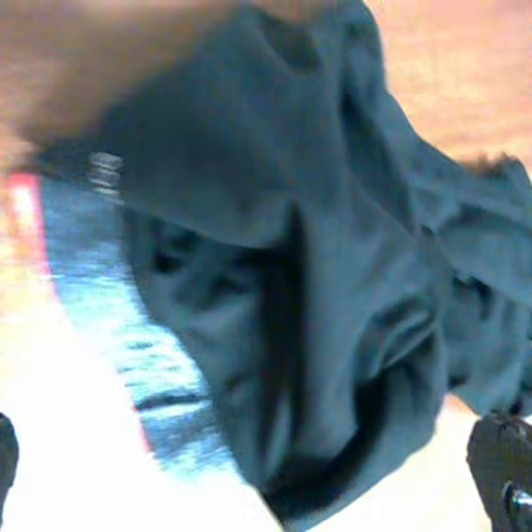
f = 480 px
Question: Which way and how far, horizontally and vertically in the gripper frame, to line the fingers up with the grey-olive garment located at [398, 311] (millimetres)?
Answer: right 80, down 59

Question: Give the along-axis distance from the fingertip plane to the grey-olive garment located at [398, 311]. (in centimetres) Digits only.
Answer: 14.4

